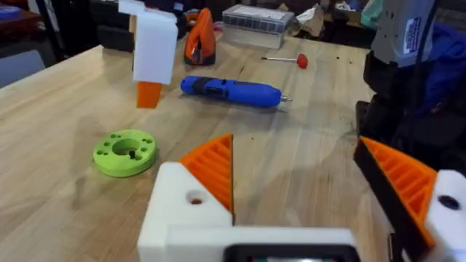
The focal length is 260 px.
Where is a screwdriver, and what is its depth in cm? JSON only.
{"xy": [253, 94], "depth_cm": 51.2}
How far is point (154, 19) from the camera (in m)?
0.244
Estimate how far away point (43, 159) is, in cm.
38.7
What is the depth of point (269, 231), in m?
0.102
